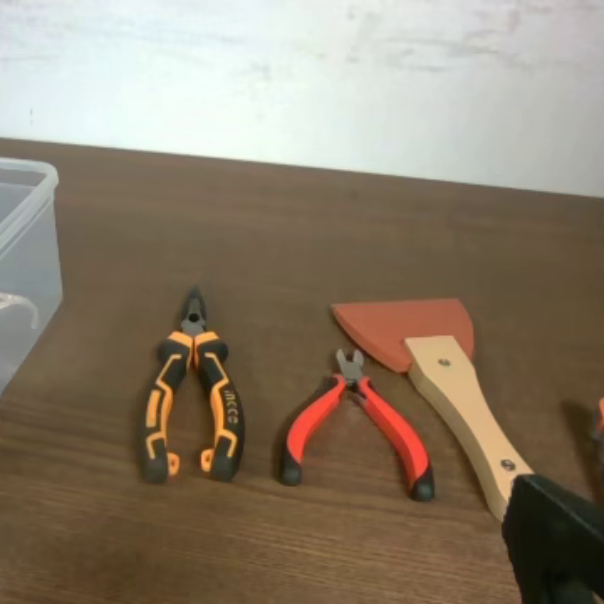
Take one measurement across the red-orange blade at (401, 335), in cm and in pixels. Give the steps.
Physical size ≈ 8.3 cm
Endpoints: (350, 338), (471, 333)
Apparent size = √((471 − 350)² + (338 − 333)²) = 121 px
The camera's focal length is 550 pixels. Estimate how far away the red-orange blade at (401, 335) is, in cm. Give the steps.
Distance from the camera = focal length × physical size / apparent size = 550 × 8.3 / 121 = 37.7 cm
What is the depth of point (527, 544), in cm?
8.8
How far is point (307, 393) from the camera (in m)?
0.332
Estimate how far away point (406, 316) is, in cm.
38.1
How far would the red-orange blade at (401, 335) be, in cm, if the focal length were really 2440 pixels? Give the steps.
Distance from the camera = focal length × physical size / apparent size = 2440 × 8.3 / 121 = 167.4 cm
